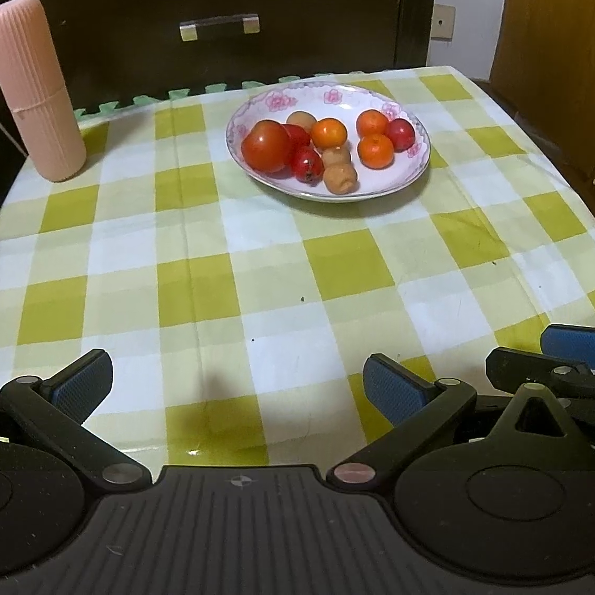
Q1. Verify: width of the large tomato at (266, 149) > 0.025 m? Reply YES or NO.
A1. YES

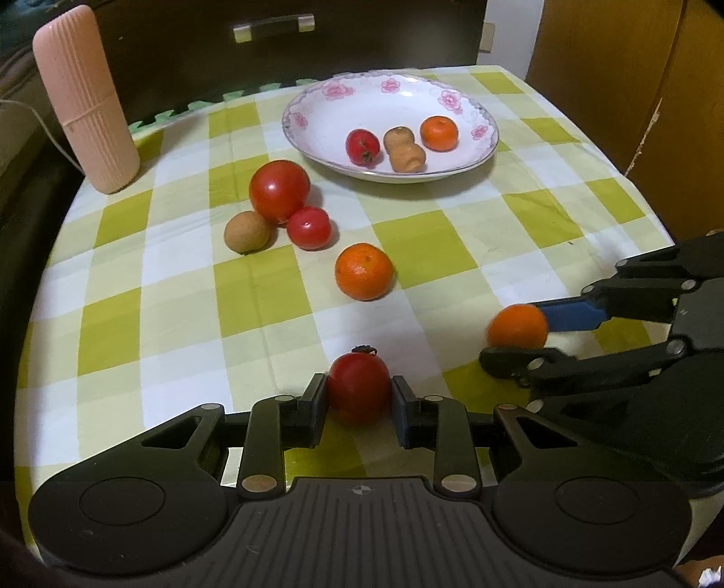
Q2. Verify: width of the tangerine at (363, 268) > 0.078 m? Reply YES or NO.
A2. NO

